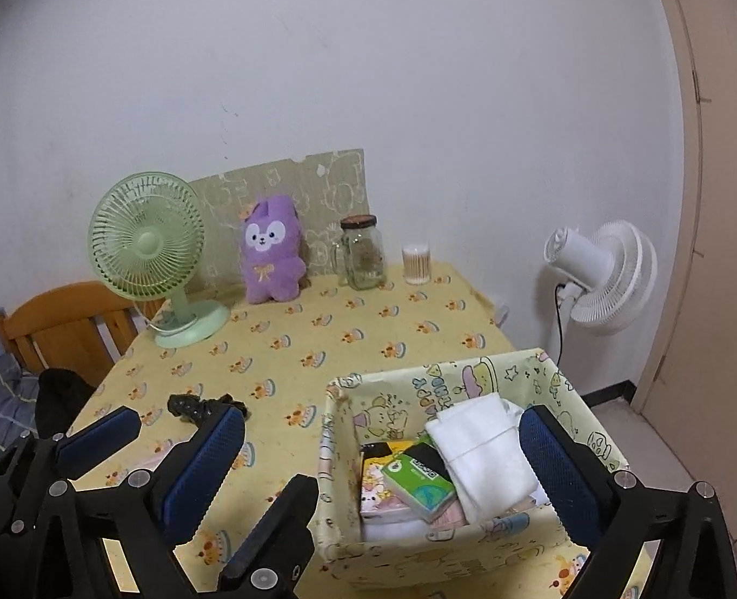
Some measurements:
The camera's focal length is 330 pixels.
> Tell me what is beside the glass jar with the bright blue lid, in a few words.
The jar's lid is brown, not blue; a container of cotton swabs is beside it.
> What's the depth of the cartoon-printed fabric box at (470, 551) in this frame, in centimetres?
about 14.6 cm
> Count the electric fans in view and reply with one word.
Two
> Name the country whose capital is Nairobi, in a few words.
Kenya
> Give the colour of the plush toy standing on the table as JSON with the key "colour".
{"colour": "purple"}
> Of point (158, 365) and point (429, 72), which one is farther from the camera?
point (429, 72)
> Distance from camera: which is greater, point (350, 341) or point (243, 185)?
point (243, 185)
